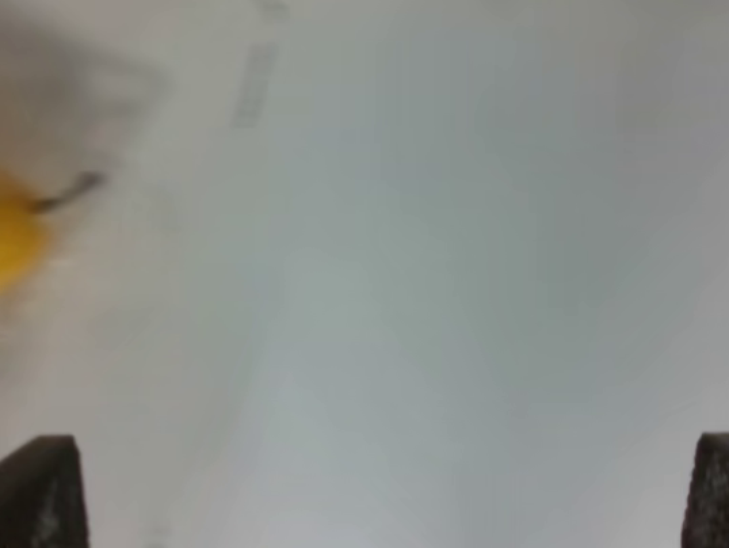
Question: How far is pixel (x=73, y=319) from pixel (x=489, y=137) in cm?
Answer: approx 15.4 cm

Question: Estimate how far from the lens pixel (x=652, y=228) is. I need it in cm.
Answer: 24.4 cm or so.

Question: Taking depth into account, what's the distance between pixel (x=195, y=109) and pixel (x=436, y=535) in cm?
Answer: About 16.0 cm, straight-line.

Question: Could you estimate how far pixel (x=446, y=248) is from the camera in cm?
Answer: Depth: 25.5 cm.

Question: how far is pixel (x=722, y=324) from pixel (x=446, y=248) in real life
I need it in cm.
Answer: Around 8.4 cm, point to point.

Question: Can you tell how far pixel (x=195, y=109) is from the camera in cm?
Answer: About 26.1 cm from the camera.

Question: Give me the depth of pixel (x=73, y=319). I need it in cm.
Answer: I'd say 28.3 cm.

